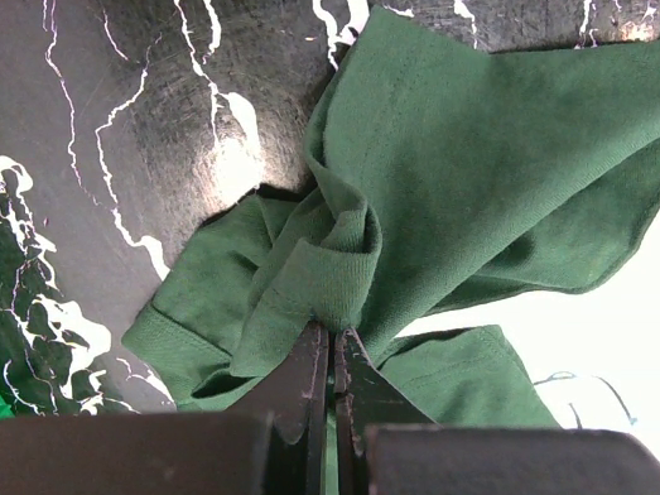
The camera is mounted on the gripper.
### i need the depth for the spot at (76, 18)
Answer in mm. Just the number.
187

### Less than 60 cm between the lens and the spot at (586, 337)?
yes

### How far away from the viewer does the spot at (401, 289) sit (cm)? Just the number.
17.5

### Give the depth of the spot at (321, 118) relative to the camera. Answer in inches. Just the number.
7.4

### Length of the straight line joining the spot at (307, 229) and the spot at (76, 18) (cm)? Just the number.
11.6

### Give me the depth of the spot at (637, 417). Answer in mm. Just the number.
258

